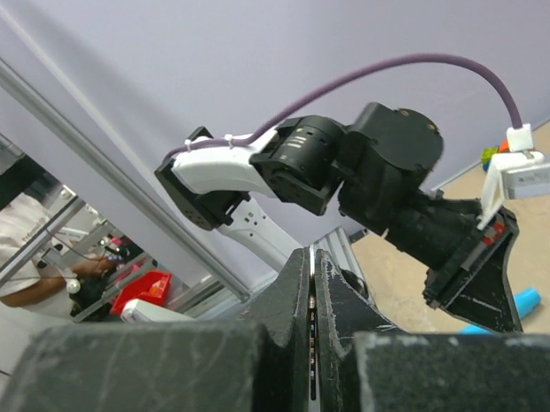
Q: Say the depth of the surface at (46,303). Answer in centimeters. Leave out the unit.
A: 169.8
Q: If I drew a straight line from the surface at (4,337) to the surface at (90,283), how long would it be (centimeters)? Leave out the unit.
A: 146.0
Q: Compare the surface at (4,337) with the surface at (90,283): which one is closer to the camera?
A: surface at (90,283)
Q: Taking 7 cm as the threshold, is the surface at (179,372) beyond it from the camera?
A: No.
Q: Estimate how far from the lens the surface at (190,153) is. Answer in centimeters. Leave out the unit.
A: 50.0
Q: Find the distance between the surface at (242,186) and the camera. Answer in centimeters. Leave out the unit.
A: 43.5
